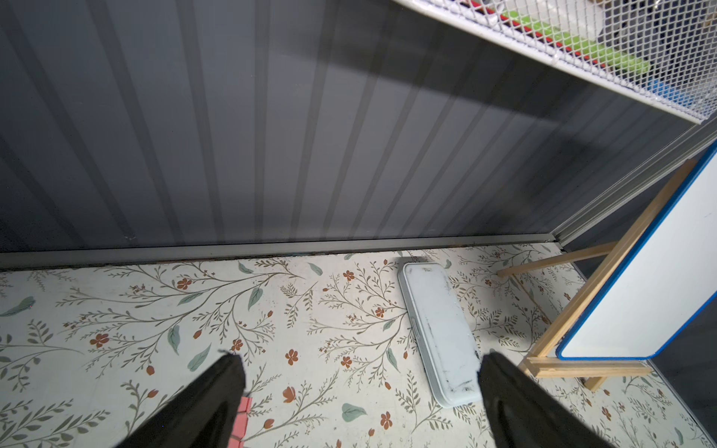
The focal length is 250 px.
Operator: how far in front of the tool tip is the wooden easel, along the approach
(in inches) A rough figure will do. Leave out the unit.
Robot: 6
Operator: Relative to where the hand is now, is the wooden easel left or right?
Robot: right
